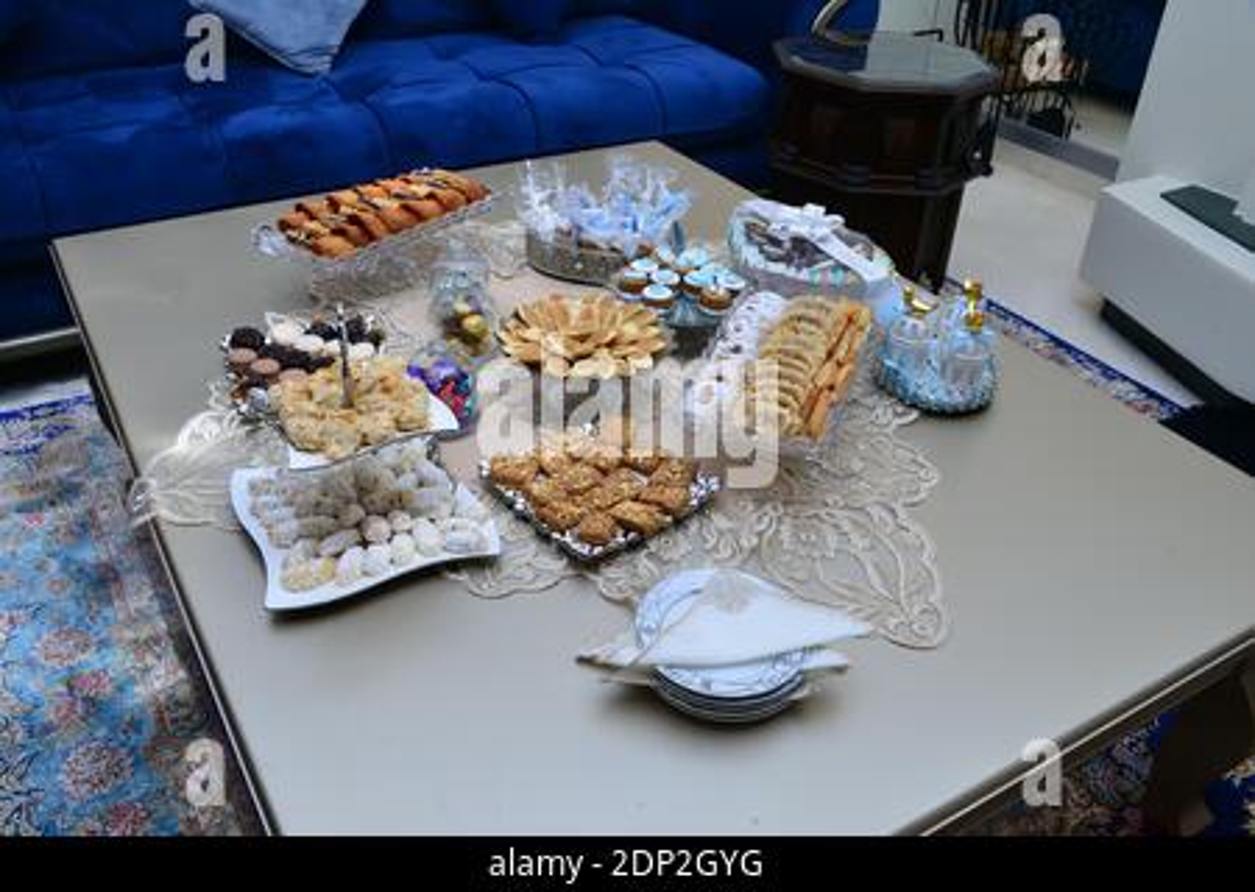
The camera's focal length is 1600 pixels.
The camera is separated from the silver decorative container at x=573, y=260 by 2.39 metres.
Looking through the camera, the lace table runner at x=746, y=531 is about 1.91 metres away.
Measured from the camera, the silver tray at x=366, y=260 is 2.30 metres away.
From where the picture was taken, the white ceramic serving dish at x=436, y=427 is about 1.86 metres away.
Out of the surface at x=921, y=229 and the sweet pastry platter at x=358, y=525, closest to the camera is the sweet pastry platter at x=358, y=525.
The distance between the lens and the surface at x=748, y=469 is 2.01 metres.
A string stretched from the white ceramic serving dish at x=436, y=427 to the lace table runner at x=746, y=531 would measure 0.39 metres.
